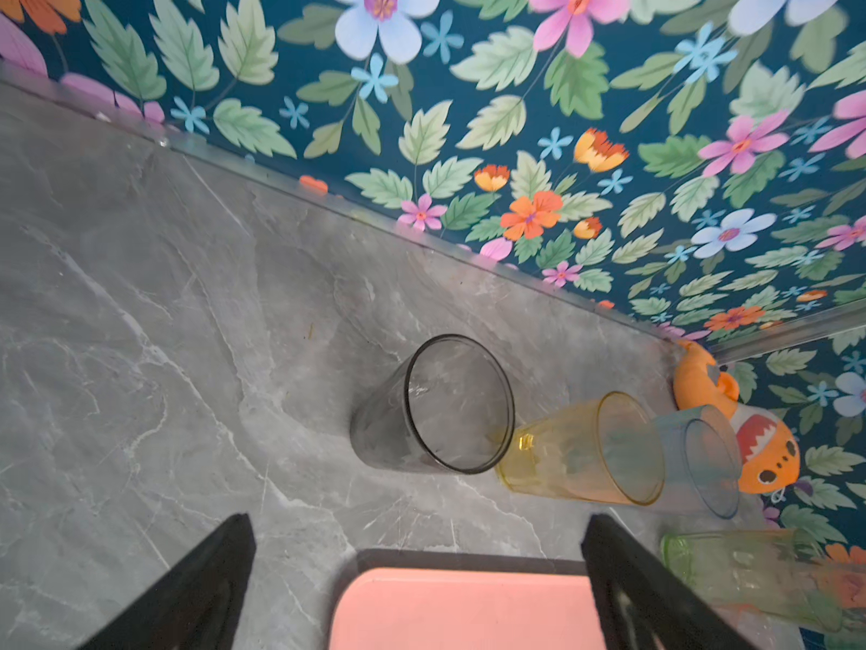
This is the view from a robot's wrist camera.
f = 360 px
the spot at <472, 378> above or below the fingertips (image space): above
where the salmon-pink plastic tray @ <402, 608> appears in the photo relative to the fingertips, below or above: below
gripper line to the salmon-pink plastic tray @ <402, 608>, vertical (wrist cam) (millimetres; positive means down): +235
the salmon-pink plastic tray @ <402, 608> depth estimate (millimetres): 295
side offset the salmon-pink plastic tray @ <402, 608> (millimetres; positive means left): +20
